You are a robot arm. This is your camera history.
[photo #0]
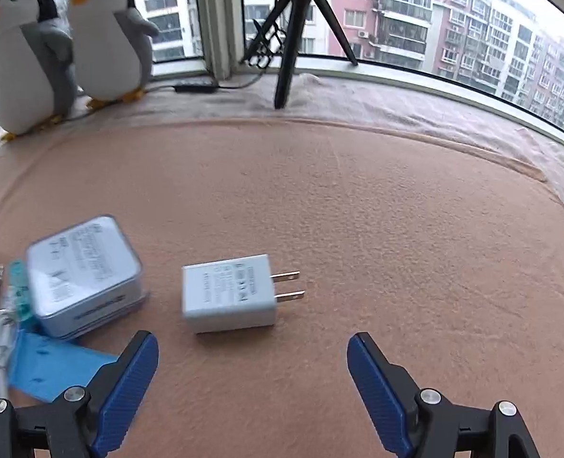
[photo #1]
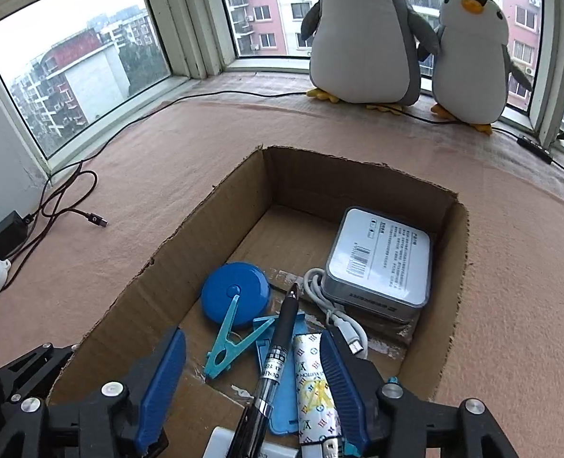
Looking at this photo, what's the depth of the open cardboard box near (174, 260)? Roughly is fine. approx. 19 cm
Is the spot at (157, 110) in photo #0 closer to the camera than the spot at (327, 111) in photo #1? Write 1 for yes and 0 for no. 1
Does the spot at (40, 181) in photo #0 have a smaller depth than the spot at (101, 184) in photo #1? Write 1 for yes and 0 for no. 1
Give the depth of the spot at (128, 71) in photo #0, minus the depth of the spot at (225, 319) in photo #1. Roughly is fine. 16 cm
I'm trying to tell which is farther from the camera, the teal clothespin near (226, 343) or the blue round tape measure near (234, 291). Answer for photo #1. the blue round tape measure
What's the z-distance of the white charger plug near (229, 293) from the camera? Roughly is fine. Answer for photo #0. approx. 14 cm
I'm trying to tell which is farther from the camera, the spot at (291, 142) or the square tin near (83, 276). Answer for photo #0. the spot at (291, 142)
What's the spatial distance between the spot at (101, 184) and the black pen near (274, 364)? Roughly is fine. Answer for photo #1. approx. 36 cm
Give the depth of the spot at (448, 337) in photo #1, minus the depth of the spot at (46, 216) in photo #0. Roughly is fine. -9 cm
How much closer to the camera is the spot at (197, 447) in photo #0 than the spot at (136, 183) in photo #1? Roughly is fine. 24 cm
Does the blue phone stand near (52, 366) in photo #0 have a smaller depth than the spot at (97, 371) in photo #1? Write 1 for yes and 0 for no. 1
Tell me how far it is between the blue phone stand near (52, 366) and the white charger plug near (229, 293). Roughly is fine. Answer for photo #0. approx. 11 cm
